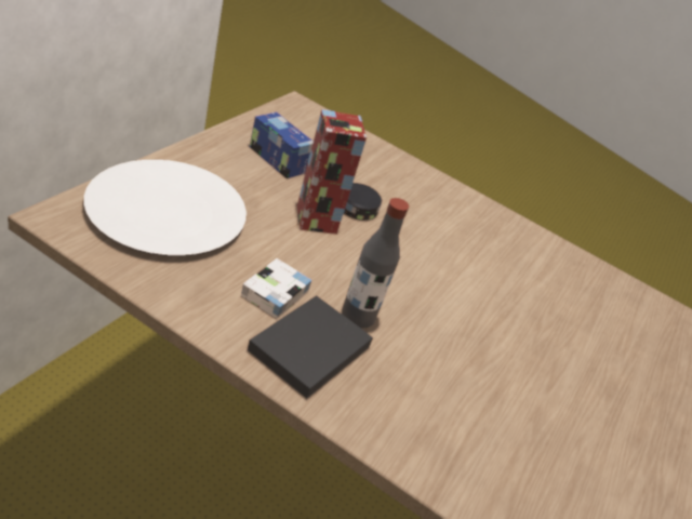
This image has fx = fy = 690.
Comparing how far the can located at (x=362, y=202) and the box located at (x=276, y=288) are from the camera, the farther is the can.
Comparing how far the bottle located at (x=375, y=267) and the spot at (x=188, y=161) are from the camera, the farther is the spot at (x=188, y=161).
Comparing how far the spot at (x=127, y=157) and the spot at (x=536, y=384) are from the camera, the farther is the spot at (x=127, y=157).
Comparing how far the spot at (x=288, y=205) and the spot at (x=350, y=342) are from the camera, the farther is the spot at (x=288, y=205).
The spot at (x=292, y=469) is at a depth of 182 cm.
Seen from the camera, the spot at (x=382, y=145) lies at a depth of 161 cm.
